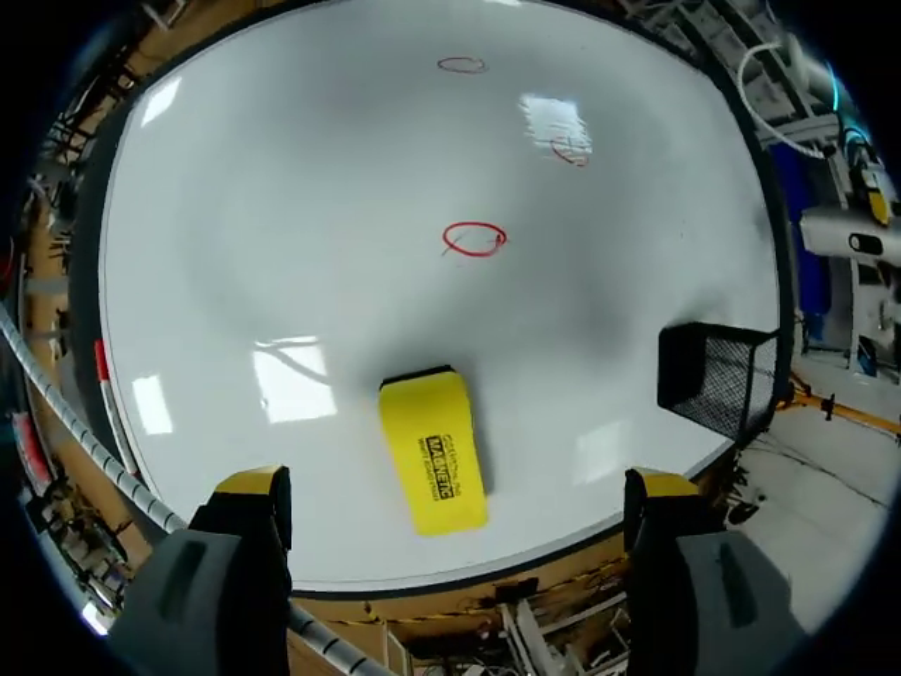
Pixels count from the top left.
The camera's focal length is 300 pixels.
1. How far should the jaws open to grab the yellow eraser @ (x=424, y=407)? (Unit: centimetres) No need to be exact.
5 centimetres
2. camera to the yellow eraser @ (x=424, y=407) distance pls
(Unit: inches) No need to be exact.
6 inches
